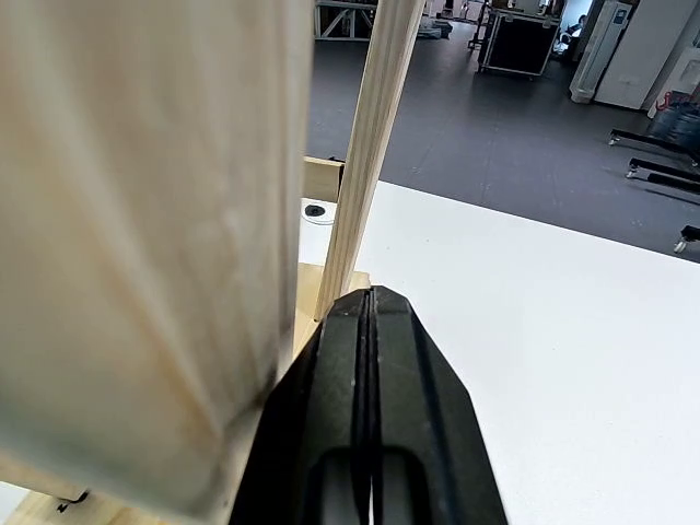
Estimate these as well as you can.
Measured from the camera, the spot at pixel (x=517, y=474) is 22.7 centimetres away.
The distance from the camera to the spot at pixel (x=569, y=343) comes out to 31.6 centimetres.
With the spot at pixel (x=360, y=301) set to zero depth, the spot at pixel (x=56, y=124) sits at -3.6 centimetres.
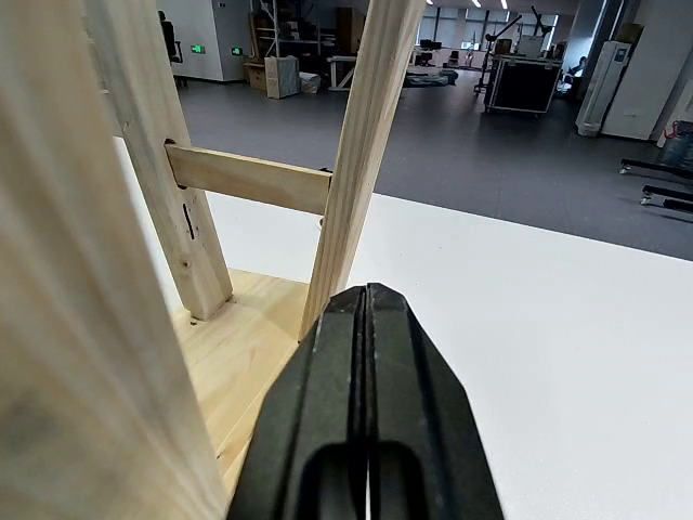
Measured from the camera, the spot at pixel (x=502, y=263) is 39.2 centimetres away.
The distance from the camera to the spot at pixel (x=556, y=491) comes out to 19.6 centimetres.
